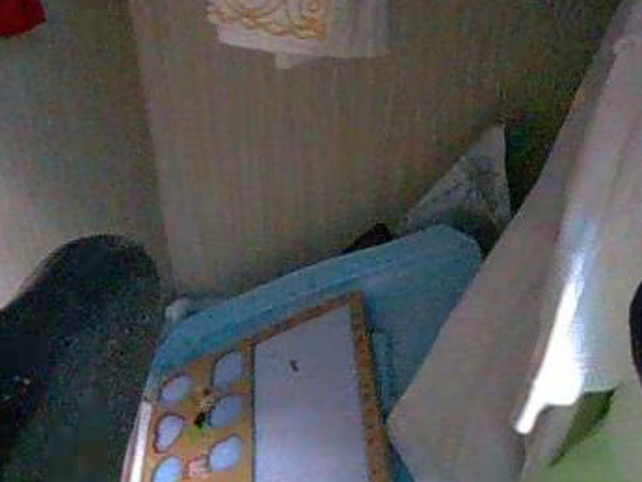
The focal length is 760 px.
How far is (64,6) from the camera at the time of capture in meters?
0.459

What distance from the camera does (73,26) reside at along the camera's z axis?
47.2 centimetres

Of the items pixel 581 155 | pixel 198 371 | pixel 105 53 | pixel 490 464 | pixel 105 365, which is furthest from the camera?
pixel 198 371

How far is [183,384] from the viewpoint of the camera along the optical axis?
61.9 centimetres

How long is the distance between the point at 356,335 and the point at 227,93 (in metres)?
0.208

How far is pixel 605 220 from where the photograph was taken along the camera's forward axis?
0.725ft

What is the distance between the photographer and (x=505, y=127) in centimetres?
57.0

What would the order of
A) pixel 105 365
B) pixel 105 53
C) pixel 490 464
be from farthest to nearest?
1. pixel 105 53
2. pixel 490 464
3. pixel 105 365

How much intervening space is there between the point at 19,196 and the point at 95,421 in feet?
1.215

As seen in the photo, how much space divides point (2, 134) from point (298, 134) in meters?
0.245

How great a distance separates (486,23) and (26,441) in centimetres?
51.3

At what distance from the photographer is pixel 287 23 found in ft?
1.304

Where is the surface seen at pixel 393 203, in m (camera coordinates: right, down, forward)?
(0.060, -0.030, 0.622)

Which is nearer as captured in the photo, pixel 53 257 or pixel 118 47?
pixel 53 257

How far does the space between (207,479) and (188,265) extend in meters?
0.200

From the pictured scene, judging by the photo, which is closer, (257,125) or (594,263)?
(594,263)

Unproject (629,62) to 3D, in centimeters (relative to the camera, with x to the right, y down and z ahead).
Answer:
(8.2, -4.7, 19.8)

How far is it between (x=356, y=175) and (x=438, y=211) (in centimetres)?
7.2

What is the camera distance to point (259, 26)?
397 mm

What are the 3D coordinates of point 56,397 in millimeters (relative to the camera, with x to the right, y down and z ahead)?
(-24, 14, 69)

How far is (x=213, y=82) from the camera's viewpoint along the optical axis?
0.577 m

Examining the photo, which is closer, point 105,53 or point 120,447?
point 120,447

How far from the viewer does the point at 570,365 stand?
238 mm
